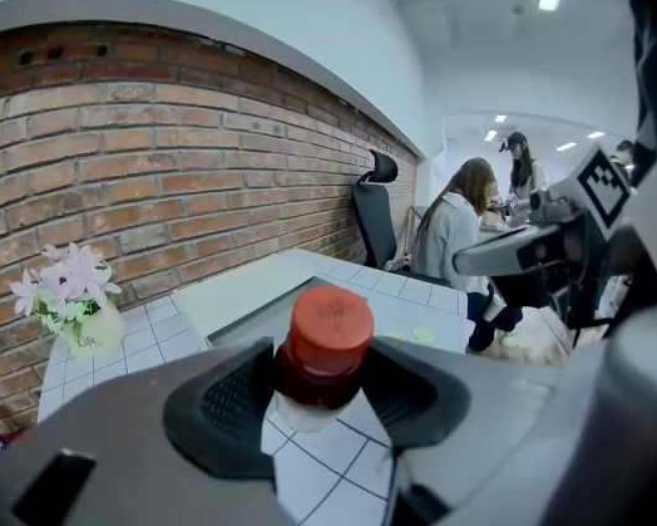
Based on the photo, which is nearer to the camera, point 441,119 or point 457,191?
point 457,191

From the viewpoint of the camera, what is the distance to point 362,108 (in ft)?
2.71

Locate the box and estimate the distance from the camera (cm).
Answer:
[240, 313], 26.6 cm

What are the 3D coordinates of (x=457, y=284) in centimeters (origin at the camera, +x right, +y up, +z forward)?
(56.7, -10.2, 76.5)

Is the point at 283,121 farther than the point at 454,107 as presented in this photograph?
No

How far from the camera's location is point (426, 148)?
2.15m

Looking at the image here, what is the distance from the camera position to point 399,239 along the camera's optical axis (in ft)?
7.05

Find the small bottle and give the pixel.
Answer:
(321,358)

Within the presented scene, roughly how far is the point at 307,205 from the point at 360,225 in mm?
292

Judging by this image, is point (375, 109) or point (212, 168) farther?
point (375, 109)

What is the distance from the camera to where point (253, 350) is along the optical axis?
0.251 ft

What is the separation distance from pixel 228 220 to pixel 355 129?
2.938 ft

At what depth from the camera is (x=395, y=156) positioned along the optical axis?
5.088ft

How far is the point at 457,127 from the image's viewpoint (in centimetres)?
288.6

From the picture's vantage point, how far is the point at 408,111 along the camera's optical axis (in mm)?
1268

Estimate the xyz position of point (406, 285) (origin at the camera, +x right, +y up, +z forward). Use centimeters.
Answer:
(20.5, -6.1, 48.5)

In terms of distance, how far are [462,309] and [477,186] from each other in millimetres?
714

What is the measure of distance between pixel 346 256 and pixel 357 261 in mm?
174

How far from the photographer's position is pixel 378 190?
1116 millimetres
